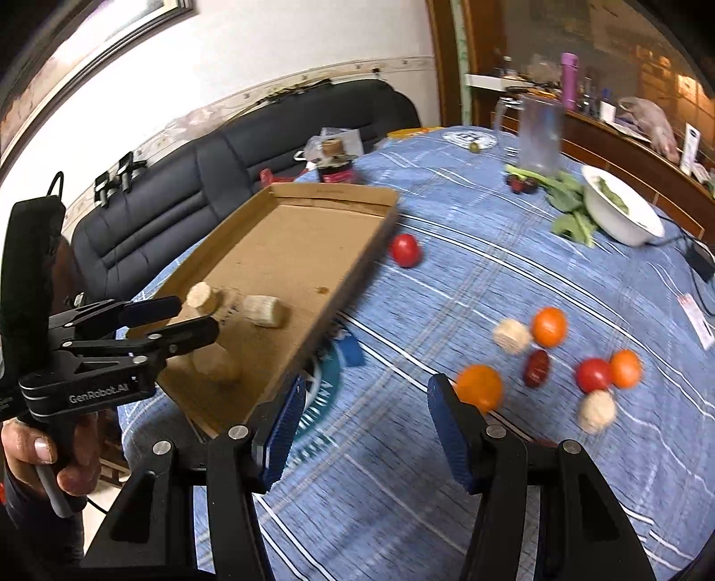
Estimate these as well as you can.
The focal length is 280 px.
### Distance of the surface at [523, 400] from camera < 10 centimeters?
no

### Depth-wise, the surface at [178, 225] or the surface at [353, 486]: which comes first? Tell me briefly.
The surface at [353, 486], I think.

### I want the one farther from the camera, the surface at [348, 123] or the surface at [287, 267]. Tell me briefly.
The surface at [348, 123] is more distant.

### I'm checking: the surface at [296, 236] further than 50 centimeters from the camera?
no

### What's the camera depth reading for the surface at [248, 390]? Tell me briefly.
The depth is 20.4 centimeters.

